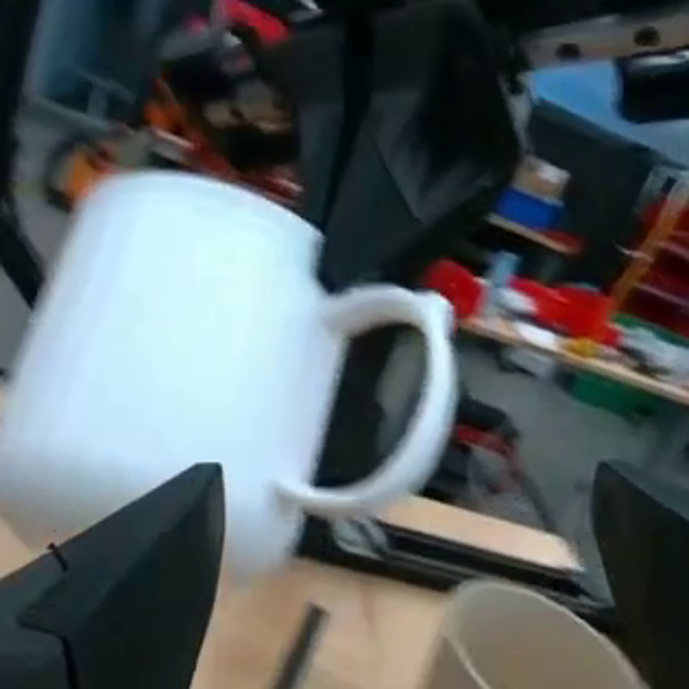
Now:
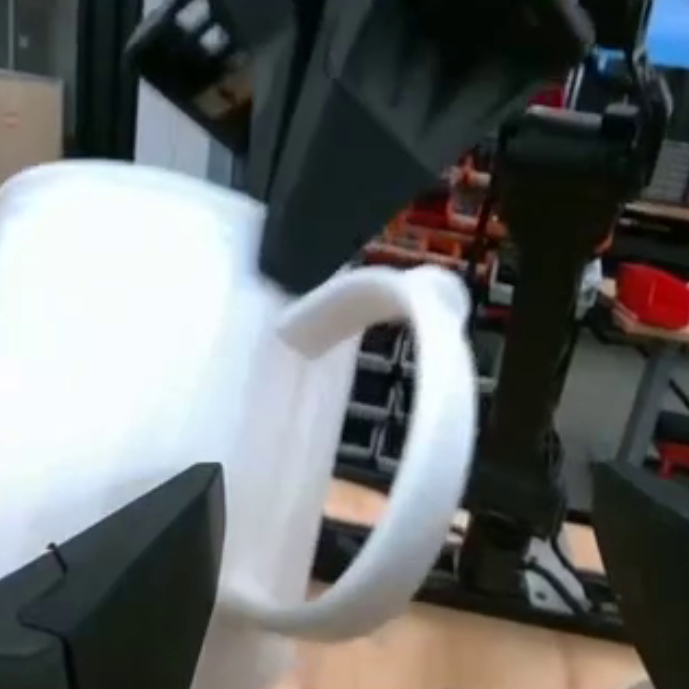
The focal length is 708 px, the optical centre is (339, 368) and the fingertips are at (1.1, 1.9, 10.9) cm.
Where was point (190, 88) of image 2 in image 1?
[199, 97]
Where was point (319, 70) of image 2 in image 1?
[370, 148]
